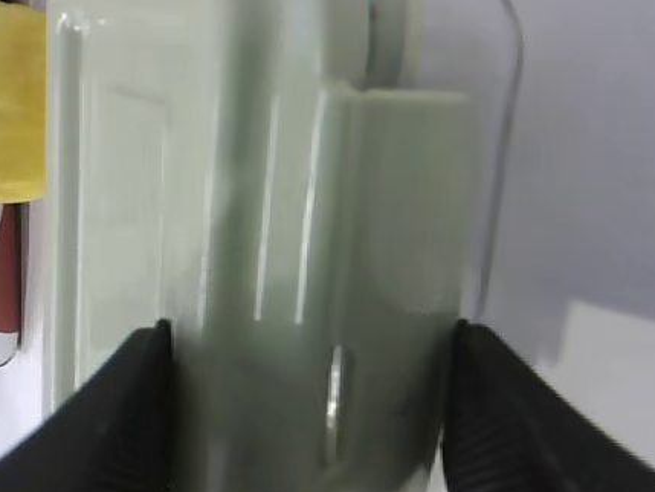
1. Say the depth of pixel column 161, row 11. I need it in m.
It's roughly 0.108 meters from the lens.
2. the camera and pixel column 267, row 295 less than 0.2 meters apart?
yes
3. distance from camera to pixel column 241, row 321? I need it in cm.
Estimated at 10.0 centimeters.
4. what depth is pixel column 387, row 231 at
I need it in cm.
9.5 centimeters from the camera.
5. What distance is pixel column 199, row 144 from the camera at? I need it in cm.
That's 10.1 centimeters.
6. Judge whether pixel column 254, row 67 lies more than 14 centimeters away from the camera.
no
